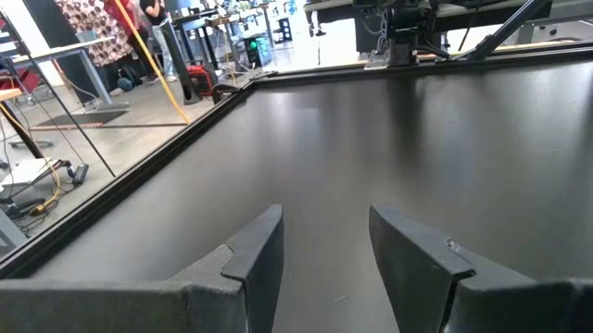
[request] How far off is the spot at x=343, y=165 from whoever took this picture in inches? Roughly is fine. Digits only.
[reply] 15
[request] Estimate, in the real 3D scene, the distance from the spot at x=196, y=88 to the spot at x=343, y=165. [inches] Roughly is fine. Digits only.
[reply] 136
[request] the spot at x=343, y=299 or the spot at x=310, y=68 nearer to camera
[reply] spot at x=343, y=299
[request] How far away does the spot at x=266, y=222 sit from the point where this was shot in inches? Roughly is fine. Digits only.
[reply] 3
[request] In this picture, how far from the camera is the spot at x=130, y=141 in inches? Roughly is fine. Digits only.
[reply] 102
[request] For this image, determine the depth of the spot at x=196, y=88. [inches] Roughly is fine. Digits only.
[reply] 137
